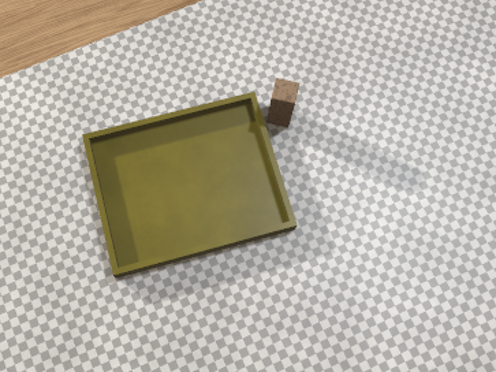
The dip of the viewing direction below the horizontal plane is 74°.
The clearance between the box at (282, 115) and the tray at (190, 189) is 0.6 centimeters.
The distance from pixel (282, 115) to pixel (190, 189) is 12.6 centimeters.
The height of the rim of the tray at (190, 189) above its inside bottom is 1.5 centimeters.
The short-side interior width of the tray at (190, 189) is 14.4 centimeters.
